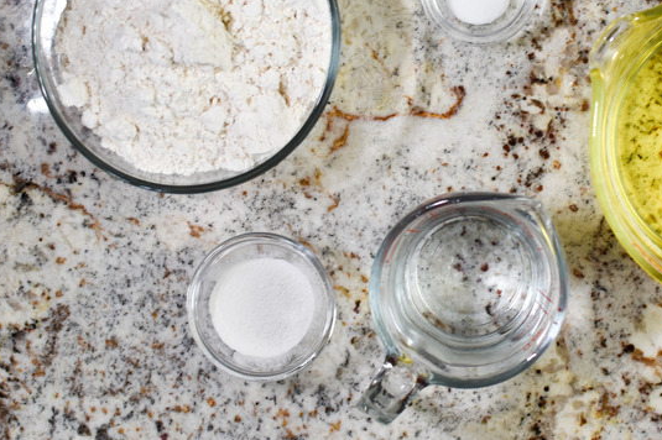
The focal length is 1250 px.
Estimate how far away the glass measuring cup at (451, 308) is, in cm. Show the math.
Endpoints: (462, 192), (462, 389)
Real span ≈ 10.1 cm
Span in pixels = 389 - 192 = 197 px
Distance = focal length · real span / span in pixels = 1250 · 10.1 / 197 = 64.1 cm
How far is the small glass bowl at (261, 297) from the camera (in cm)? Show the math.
Endpoints: (185, 307), (337, 307)
Real span ≈ 8.0 cm
Span in pixels = 337 - 185 = 152 px
Distance = focal length · real span / span in pixels = 1250 · 8.0 / 152 = 65.8 cm
